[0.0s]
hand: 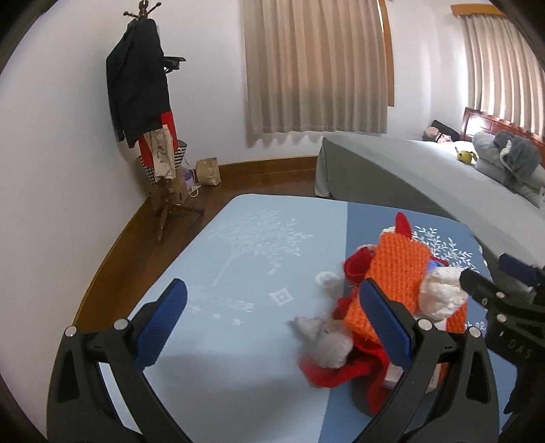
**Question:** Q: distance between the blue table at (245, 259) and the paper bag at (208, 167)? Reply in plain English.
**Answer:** approx 6.0ft

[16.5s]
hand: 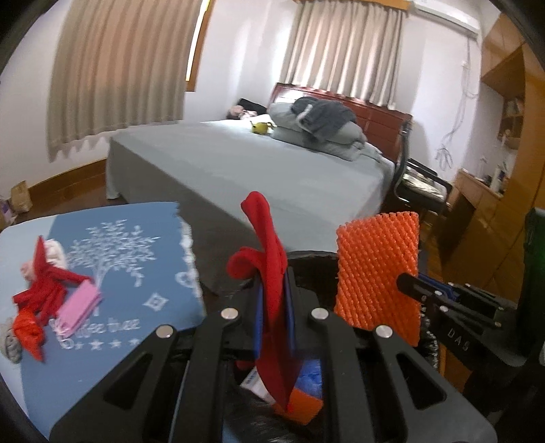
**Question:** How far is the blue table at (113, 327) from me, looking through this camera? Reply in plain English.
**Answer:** The camera is 0.6ft from the blue table at (113, 327).

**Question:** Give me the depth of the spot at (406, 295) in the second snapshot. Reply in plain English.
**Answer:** Looks like 0.5ft.

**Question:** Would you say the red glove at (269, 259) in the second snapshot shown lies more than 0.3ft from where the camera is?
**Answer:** yes

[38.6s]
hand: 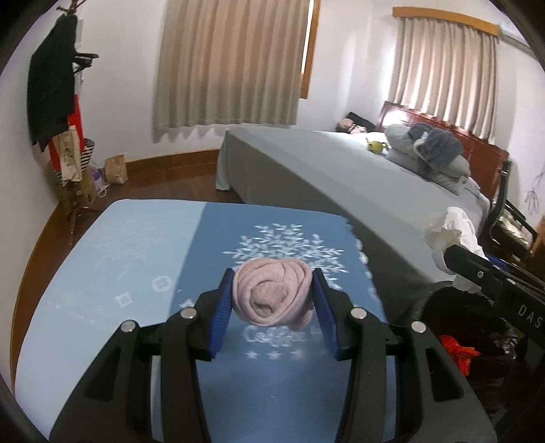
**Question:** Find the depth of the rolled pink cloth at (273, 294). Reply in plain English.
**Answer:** Roughly 0.3ft.

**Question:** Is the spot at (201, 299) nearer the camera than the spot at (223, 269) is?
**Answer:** yes

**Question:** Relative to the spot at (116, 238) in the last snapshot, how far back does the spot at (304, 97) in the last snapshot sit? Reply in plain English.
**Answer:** Around 6.3ft, I think.

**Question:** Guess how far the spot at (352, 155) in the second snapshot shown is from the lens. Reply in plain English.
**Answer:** Somewhere near 4.6ft.

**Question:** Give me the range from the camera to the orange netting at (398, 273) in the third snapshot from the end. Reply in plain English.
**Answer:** That's 0.6ft.

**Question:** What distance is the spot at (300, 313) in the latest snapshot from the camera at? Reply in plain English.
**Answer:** Somewhere near 0.3ft.

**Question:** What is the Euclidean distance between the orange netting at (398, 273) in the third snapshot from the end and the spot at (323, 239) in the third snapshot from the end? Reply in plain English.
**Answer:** Looks like 0.6ft.

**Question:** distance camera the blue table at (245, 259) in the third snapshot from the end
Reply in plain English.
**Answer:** Looks like 1.1ft.

